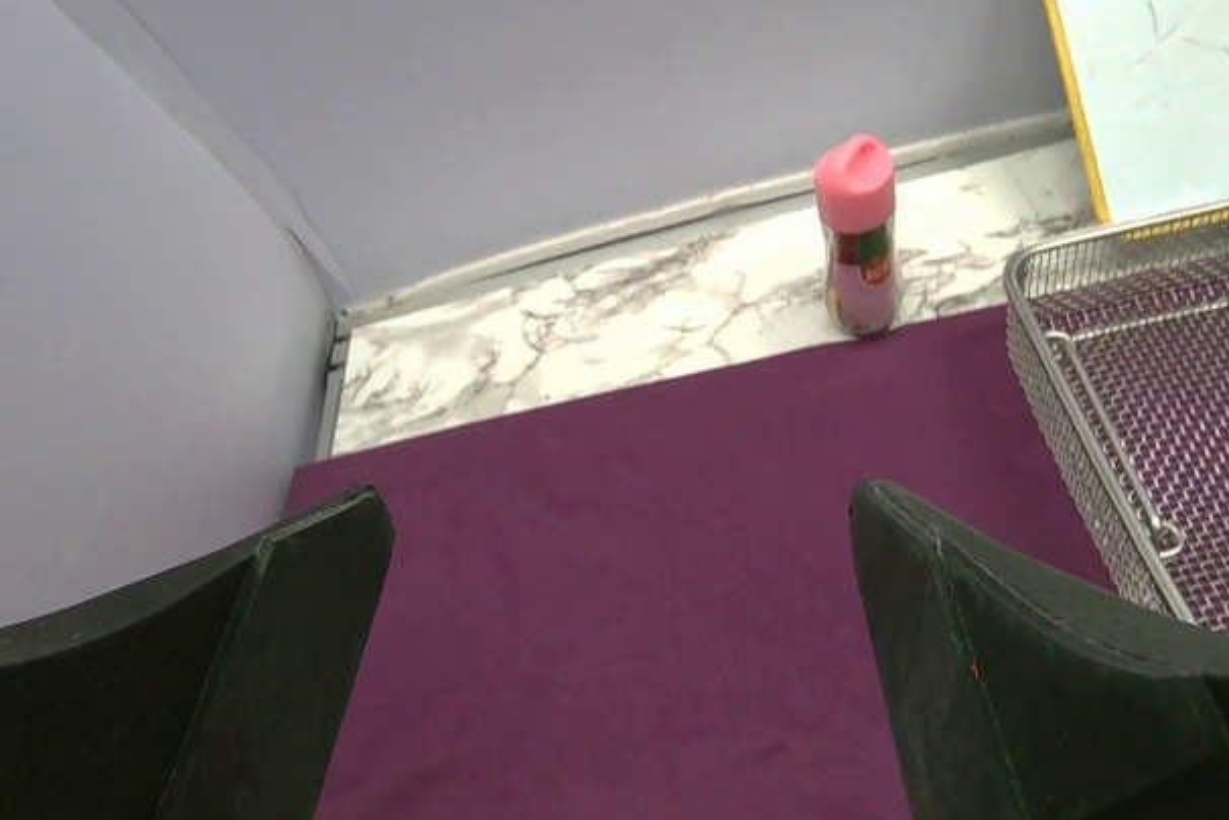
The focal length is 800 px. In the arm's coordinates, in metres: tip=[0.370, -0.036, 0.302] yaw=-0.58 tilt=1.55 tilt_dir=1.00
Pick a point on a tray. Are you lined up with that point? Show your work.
Tray: at (1150, 327)
Going straight down, the gripper lands at: (787, 808)
Error right in the picture ≈ 0.236 m
Error up in the picture ≈ 0.236 m
Picture right, in the arm's axes = (cos(yaw), sin(yaw)) = (cos(-0.58), sin(-0.58)) = (0.836, -0.548)
Picture up, in the arm's axes = (-sin(yaw), cos(yaw)) = (0.548, 0.836)
Move = error right × picture right + error up × picture up = 0.236 × (0.836, -0.548) + 0.236 × (0.548, 0.836) = (0.327, 0.068) m
New position = tip + move = (0.370, -0.036) + (0.327, 0.068) = (0.697, 0.032) m
Distance to move = √(0.327² + 0.068²) = 0.334 m
Lined up (within 0.02 m)? 0.334 ≥ 0.02, so no
